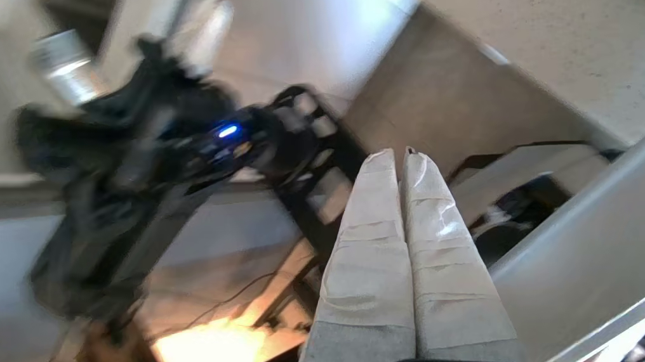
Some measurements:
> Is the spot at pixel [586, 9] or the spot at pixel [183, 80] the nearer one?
spot at pixel [586, 9]
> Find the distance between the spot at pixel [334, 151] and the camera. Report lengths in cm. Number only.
53.1
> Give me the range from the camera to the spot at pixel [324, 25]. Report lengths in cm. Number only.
106.9
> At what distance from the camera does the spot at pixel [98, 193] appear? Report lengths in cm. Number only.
42.8
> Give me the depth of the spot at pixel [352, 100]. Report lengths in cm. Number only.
140.5
